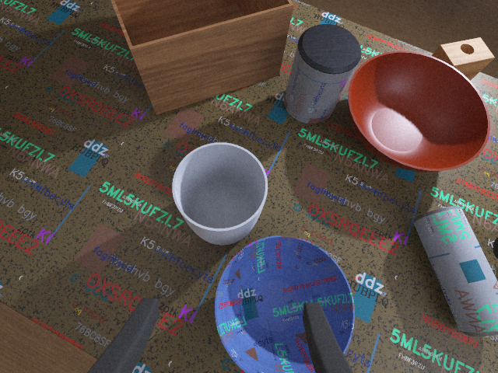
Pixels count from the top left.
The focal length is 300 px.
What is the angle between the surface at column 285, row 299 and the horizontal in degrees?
0
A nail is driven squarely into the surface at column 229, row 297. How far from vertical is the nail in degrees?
58
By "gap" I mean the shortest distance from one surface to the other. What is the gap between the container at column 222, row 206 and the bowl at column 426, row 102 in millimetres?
140
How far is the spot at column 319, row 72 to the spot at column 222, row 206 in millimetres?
192
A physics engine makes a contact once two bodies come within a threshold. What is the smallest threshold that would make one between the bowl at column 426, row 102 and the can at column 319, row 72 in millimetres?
4
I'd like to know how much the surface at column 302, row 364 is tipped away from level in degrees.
64
